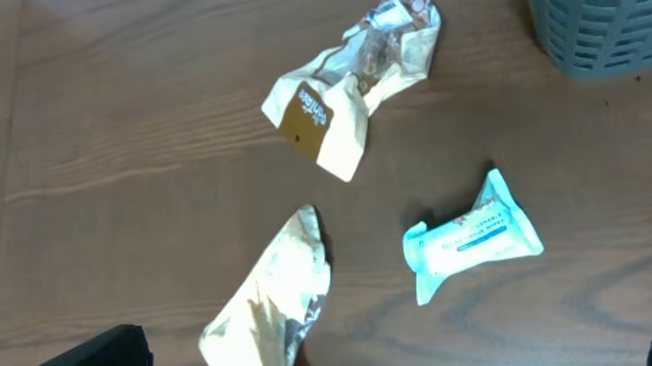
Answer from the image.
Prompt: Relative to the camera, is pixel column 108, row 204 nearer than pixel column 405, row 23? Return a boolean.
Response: false

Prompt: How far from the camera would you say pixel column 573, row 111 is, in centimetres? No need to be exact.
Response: roughly 44 cm

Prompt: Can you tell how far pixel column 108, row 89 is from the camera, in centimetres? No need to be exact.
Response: roughly 66 cm

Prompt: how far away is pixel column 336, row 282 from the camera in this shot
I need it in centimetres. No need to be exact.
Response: roughly 48 cm

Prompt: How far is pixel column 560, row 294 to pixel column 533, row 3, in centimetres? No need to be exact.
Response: roughly 27 cm

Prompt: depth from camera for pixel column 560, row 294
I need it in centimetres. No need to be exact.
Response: roughly 40 cm

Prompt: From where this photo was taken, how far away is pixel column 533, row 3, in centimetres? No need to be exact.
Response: roughly 43 cm

